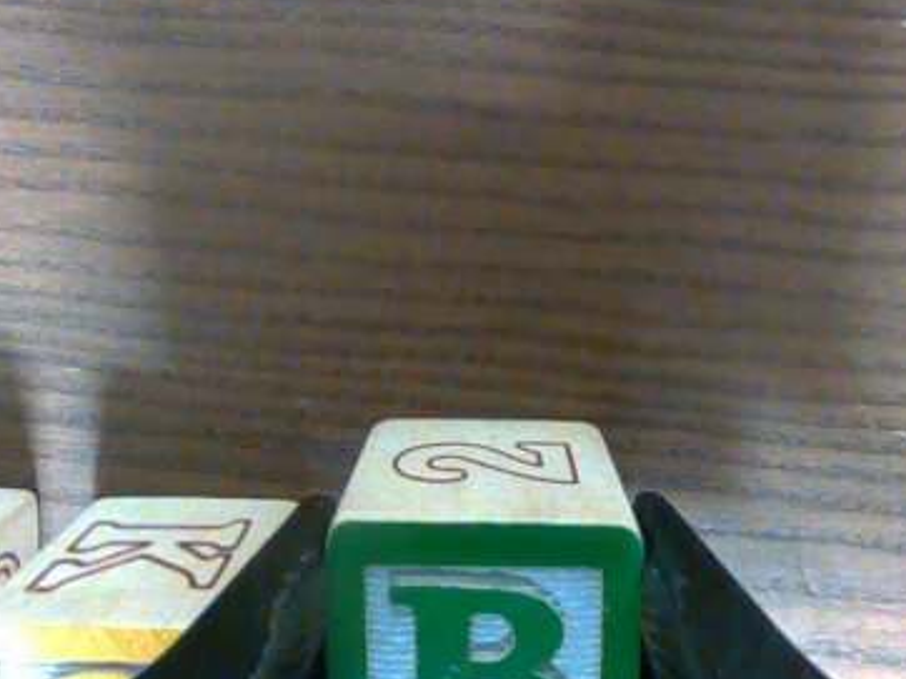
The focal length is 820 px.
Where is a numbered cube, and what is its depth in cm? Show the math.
Position in the image: (486, 547)
Opposite edges: (329, 564), (639, 564)
Size in the image = 639 - 329 = 310 px
Actual size ≈ 2.9 cm
Distance from the camera = focal length × actual size / size in the image = 820 × 2.9 / 310 = 7.7 cm
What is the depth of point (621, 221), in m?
0.102
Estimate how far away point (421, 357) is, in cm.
10.5
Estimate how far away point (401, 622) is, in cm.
7.5
